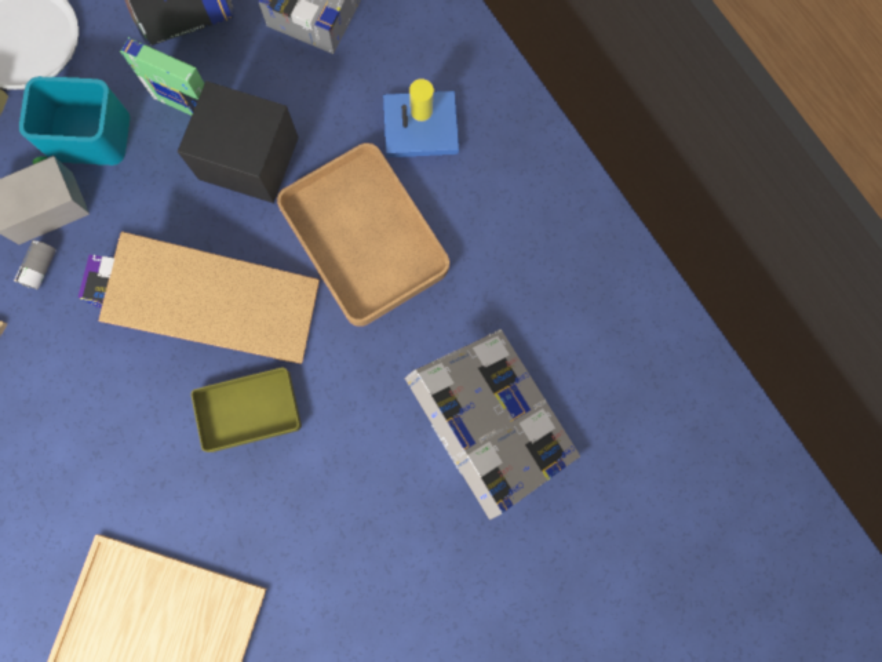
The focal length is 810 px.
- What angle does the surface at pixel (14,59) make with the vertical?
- 90 deg
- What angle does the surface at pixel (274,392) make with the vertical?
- 90 deg
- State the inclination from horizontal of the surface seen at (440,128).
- 0 deg
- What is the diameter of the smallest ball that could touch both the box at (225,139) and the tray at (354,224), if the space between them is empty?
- 0.008 m
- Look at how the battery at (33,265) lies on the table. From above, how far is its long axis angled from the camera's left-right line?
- 71 deg
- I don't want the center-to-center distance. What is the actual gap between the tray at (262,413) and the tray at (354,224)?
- 0.088 m
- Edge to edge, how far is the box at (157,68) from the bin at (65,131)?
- 0.034 m
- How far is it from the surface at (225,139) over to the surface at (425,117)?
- 0.230 m
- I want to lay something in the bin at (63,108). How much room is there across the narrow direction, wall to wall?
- 0.064 m
